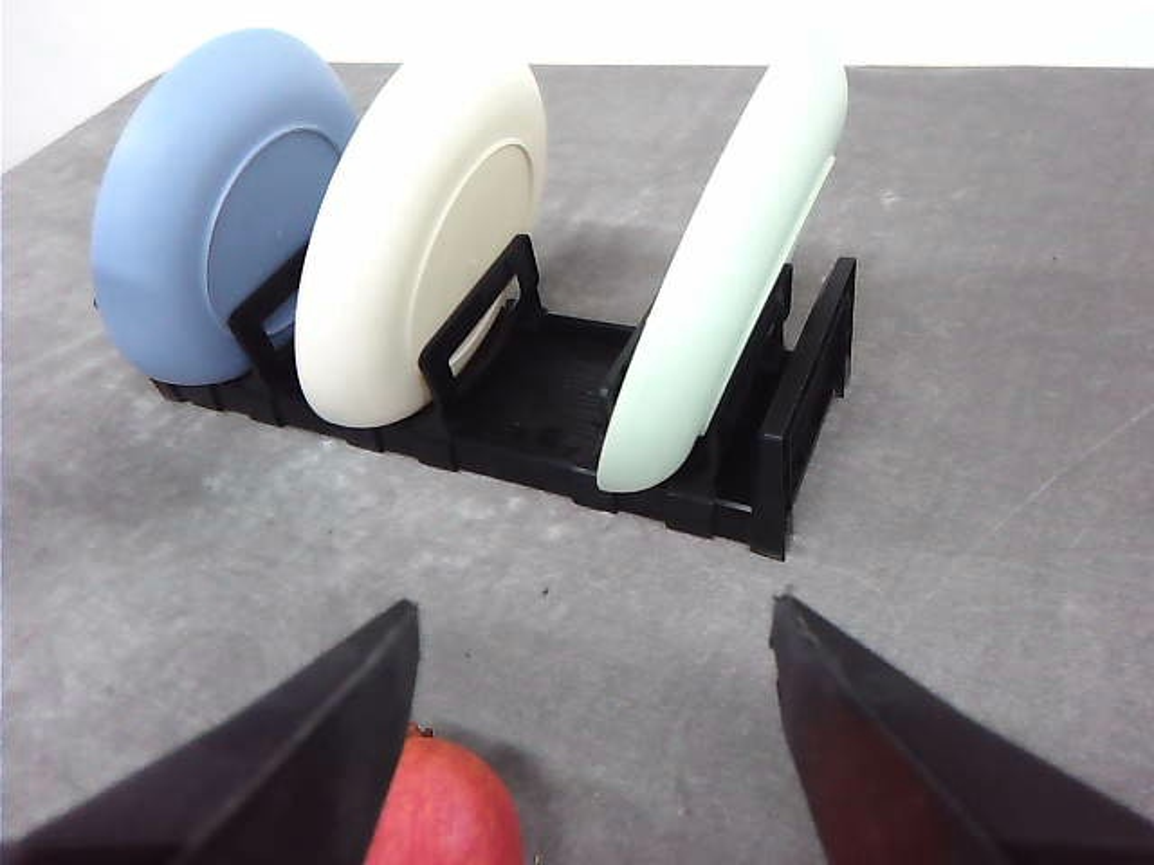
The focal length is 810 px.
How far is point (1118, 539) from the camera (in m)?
0.337
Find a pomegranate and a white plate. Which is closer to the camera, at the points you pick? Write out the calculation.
Pomegranate: pixel (442, 808), depth ~ 24.4 cm
White plate: pixel (424, 244), depth ~ 33.5 cm
Comparison: 24.4 < 33.5
Answer: pomegranate
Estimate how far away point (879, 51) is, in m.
0.648
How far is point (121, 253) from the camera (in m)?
0.364
